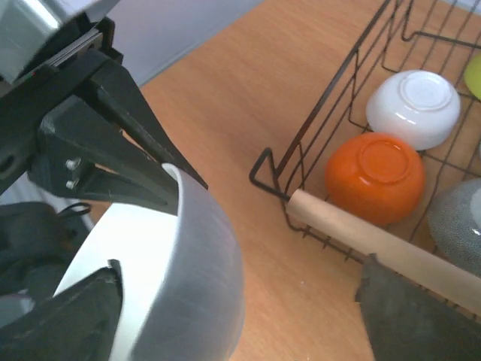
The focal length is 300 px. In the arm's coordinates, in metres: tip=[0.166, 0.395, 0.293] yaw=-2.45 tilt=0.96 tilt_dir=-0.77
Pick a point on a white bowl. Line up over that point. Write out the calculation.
White bowl: pixel (189, 286)
Going straight down, the gripper lands at: (249, 292)
Offset right in the picture ≈ -0.015 m
Offset up in the picture ≈ -0.002 m
Picture right, in the arm's axes = (cos(yaw), sin(yaw)) = (cos(-2.45), sin(-2.45)) = (-0.770, -0.638)
Picture up, in the arm's axes = (-sin(yaw), cos(yaw)) = (0.638, -0.770)
Move = offset right × picture right + offset up × picture up = -0.015 × (-0.770, -0.638) + (-0.002) × (0.638, -0.770) = (0.010, 0.011) m
Target = tip + move = (0.166, 0.395) + (0.010, 0.011) = (0.176, 0.406) m
Distance to move = √(0.010² + 0.011²) = 0.015 m
Lined up already (within 0.02 m)? 0.015 < 0.02, so yes
